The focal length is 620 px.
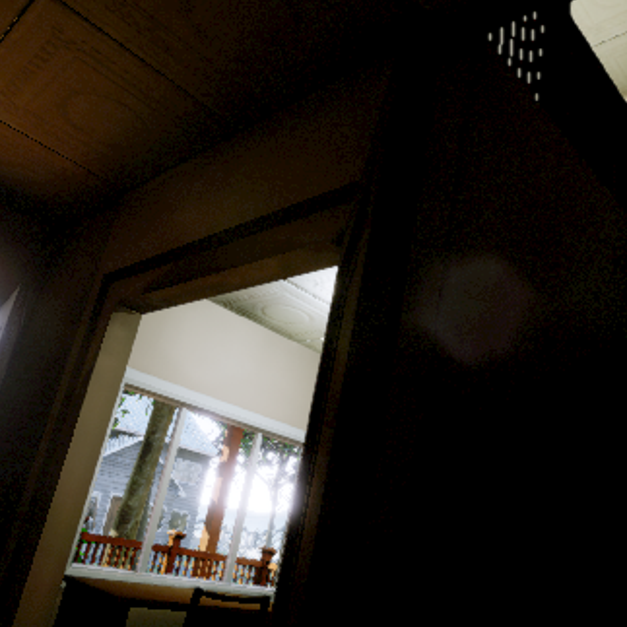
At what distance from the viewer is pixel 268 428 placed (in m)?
5.01

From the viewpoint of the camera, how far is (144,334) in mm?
4361

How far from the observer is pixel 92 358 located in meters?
2.95

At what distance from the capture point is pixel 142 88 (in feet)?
8.40

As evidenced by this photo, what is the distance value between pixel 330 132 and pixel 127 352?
152 centimetres

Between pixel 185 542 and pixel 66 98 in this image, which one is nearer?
pixel 66 98

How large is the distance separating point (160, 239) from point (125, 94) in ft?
2.04

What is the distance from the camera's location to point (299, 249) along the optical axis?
2079mm

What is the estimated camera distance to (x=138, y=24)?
2.23m

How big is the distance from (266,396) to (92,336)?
2175 millimetres

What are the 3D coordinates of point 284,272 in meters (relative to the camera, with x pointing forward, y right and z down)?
(2.28, -0.11, -0.15)

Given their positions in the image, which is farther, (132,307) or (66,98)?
(132,307)

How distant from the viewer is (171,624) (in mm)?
4215

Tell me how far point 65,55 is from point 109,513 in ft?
110

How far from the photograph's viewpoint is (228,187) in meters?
2.55

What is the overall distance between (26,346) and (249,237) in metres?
2.07

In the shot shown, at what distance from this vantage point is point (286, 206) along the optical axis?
85.8 inches

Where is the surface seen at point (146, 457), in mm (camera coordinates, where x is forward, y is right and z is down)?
(12766, -3441, 2969)

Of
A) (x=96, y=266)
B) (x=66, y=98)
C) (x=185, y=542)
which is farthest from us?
(x=185, y=542)

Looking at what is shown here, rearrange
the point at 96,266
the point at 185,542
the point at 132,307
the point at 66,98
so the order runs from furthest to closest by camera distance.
the point at 185,542, the point at 96,266, the point at 132,307, the point at 66,98

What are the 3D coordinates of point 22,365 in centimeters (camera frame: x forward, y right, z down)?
(364, -170, 31)

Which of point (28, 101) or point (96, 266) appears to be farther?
point (96, 266)

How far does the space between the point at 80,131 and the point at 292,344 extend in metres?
2.78
